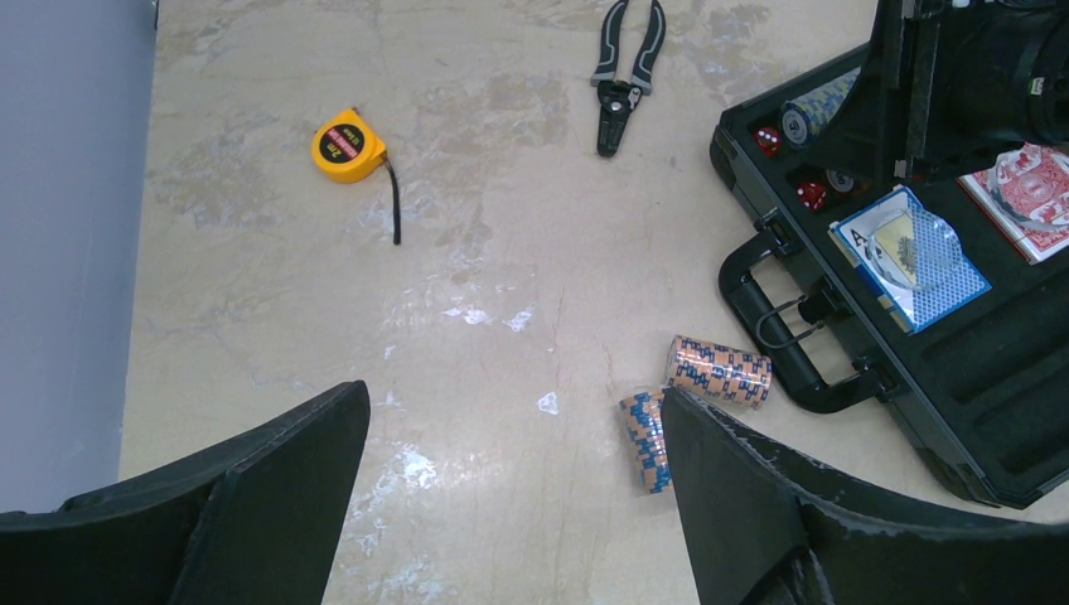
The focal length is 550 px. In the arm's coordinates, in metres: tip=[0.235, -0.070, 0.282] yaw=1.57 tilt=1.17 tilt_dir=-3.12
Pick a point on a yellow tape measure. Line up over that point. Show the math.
Yellow tape measure: pixel (347, 145)
Going straight down, the gripper lands at: (550, 458)
Offset right in the image ≈ -0.174 m
Offset up in the image ≈ 0.260 m
Image right, in the arm's axes = (cos(yaw), sin(yaw)) = (cos(1.57), sin(1.57)) = (0.001, 1.000)
Image up, in the arm's axes = (-sin(yaw), cos(yaw)) = (-1.000, 0.001)
Move = offset right × image right + offset up × image up = -0.174 × (0.001, 1.000) + 0.260 × (-1.000, 0.001) = (-0.260, -0.174) m
Goal = tip + move = (0.235, -0.070) + (-0.260, -0.174) = (-0.025, -0.244) m
Length of the move = √((-0.260)² + (-0.174)²) = 0.313 m
Lined up to begin with (within 0.02 m)? 0.313 ≥ 0.02, so no
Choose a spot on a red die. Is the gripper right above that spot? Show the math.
Red die: pixel (769, 141)
Going straight down, the gripper lands at: (550, 458)
Offset right in the image ≈ 0.176 m
Offset up in the image ≈ 0.235 m
Image right, in the arm's axes = (cos(yaw), sin(yaw)) = (cos(1.57), sin(1.57)) = (0.001, 1.000)
Image up, in the arm's axes = (-sin(yaw), cos(yaw)) = (-1.000, 0.001)
Move = offset right × image right + offset up × image up = 0.176 × (0.001, 1.000) + 0.235 × (-1.000, 0.001) = (-0.235, 0.176) m
Goal = tip + move = (0.235, -0.070) + (-0.235, 0.176) = (0.000, 0.106) m
Length of the move = √((-0.235)² + 0.176²) = 0.294 m
Lined up (within 0.02 m)? 0.294 ≥ 0.02, so no
